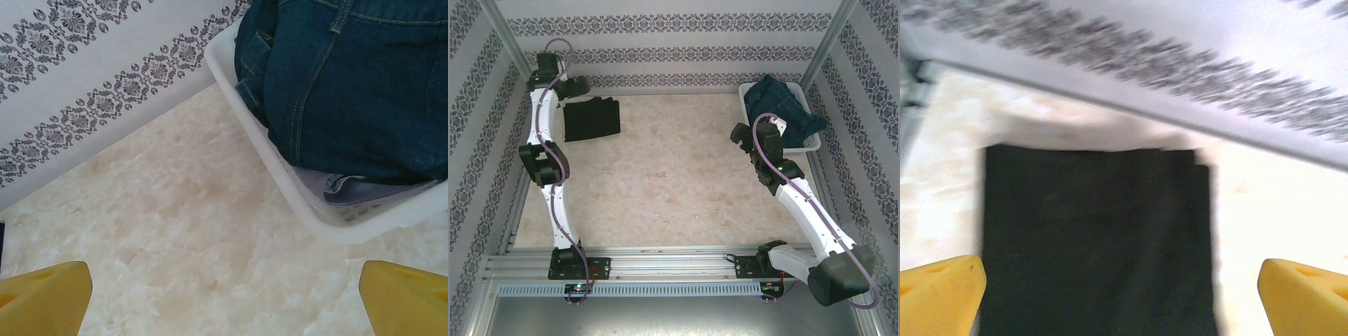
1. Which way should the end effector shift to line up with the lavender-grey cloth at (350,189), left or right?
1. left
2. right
2. right
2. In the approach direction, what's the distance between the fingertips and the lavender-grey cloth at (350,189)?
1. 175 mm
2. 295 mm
1. 175 mm
